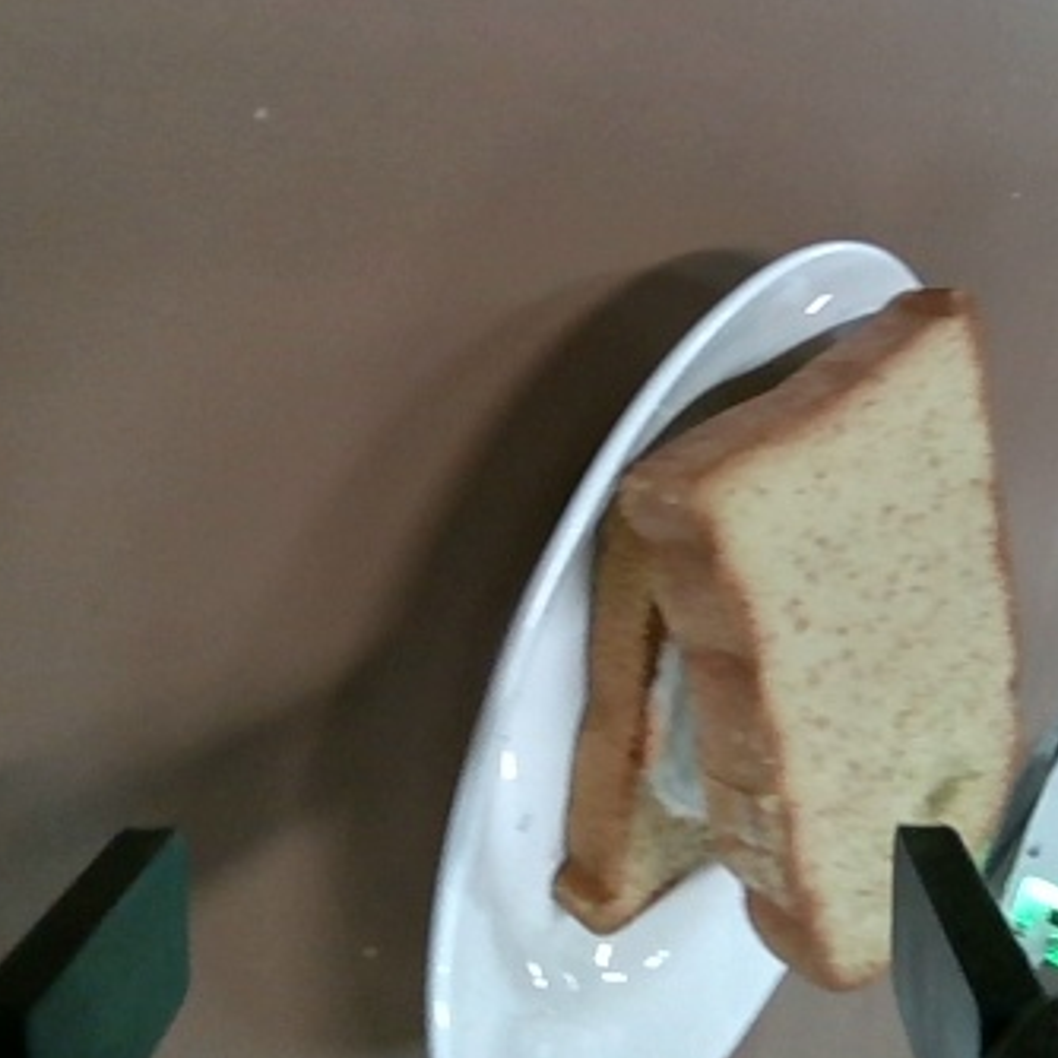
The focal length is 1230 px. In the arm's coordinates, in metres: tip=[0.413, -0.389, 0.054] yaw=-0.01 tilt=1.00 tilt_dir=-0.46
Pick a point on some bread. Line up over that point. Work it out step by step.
Bread: at (822, 527)
Going straight down, the gripper lands at: (253, 694)
Offset right in the picture ~ 0.106 m
Offset up in the picture ~ -0.009 m, after correcting for the viewing angle (in raw pixels, the point is above the landing spot)
Picture right, in the arm's axes = (cos(yaw), sin(yaw)) = (cos(-0.01), sin(-0.01)) = (1.000, -0.010)
Picture up, in the arm's axes = (-sin(yaw), cos(yaw)) = (0.010, 1.000)
Move = offset right * picture right + offset up * picture up = 0.106 * (1.000, -0.010) + (-0.009) * (0.010, 1.000) = (0.106, -0.010) m
New position = tip + move = (0.413, -0.389) + (0.106, -0.010) = (0.519, -0.399) m
Length of the move = sqrt(0.106**2 + (-0.010)**2) = 0.106 m
Already lined up (within 0.02 m)? 0.106 >= 0.02, so no
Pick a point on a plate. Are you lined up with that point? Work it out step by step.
Plate: at (562, 1027)
Going straight down, the gripper lands at: (253, 694)
Offset right in the picture ~ 0.052 m
Offset up in the picture ~ -0.128 m
Picture right, in the arm's axes = (cos(yaw), sin(yaw)) = (cos(-0.01), sin(-0.01)) = (1.000, -0.010)
Picture up, in the arm's axes = (-sin(yaw), cos(yaw)) = (0.010, 1.000)
Move = offset right * picture right + offset up * picture up = 0.052 * (1.000, -0.010) + (-0.128) * (0.010, 1.000) = (0.051, -0.129) m
New position = tip + move = (0.413, -0.389) + (0.051, -0.129) = (0.464, -0.518) m
Length of the move = sqrt(0.051**2 + (-0.129)**2) = 0.139 m
Lined up (within 0.02 m)? 0.139 >= 0.02, so no
